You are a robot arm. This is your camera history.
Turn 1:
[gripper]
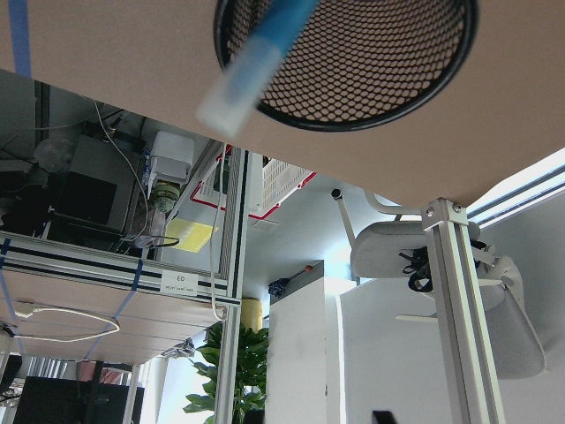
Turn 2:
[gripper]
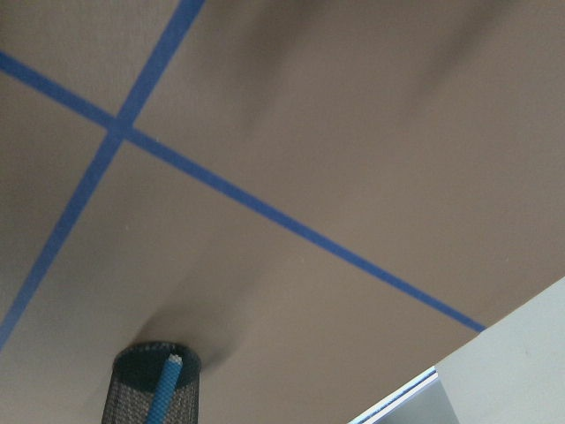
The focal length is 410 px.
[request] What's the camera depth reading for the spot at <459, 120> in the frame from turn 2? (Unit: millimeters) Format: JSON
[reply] {"value_mm": 272}
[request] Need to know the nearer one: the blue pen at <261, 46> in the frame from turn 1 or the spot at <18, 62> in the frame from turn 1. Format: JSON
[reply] {"value": "blue pen at <261, 46> in the frame from turn 1"}
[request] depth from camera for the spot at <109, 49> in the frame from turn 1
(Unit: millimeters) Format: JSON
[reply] {"value_mm": 275}
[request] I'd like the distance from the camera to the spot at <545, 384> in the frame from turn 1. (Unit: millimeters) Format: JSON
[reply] {"value_mm": 1530}
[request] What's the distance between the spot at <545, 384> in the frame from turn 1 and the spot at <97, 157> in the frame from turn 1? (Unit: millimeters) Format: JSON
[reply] {"value_mm": 1834}
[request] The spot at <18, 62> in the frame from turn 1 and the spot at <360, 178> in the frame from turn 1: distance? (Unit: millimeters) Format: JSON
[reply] {"value_mm": 300}
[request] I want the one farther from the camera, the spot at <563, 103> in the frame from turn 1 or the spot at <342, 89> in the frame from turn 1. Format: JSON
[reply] {"value": "spot at <563, 103> in the frame from turn 1"}
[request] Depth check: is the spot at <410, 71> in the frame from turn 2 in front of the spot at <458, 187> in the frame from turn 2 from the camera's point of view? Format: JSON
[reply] {"value": true}
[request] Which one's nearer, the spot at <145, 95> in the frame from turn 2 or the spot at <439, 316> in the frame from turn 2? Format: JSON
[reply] {"value": "spot at <145, 95> in the frame from turn 2"}
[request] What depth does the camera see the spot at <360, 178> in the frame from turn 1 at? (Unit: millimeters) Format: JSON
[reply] {"value_mm": 407}
